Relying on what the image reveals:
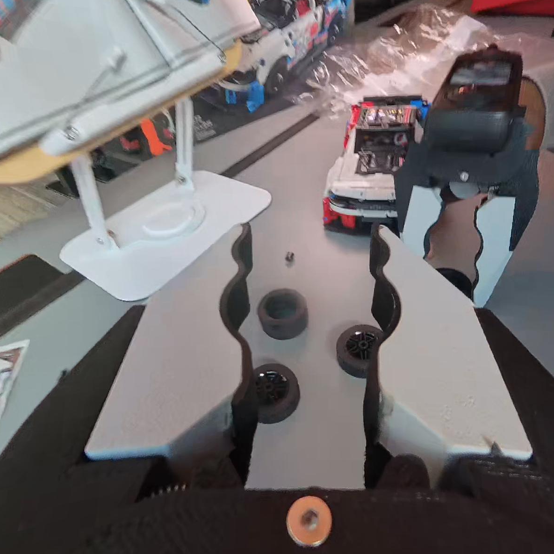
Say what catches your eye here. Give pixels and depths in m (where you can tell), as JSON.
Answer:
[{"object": "white stand", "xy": [164, 242], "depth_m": 0.454}, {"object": "hollow tyre", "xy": [282, 314]}]

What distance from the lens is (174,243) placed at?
1.475 ft

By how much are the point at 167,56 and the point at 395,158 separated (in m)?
0.255

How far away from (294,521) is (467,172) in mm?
272

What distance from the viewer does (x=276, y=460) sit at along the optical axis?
0.850 ft

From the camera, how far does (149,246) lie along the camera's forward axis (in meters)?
0.452

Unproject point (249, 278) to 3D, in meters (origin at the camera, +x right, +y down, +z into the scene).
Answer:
(-0.026, 0.000, 0.391)

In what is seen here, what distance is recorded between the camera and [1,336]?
0.392 m

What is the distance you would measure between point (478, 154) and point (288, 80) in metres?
0.522

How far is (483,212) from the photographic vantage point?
26.7 cm

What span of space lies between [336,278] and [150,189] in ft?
1.098

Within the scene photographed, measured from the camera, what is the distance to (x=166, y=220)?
472mm

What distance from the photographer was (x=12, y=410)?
1.077 feet

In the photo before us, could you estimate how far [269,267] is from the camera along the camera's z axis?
0.397 metres

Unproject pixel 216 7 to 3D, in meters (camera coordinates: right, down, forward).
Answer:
(-0.064, -0.295, 0.406)
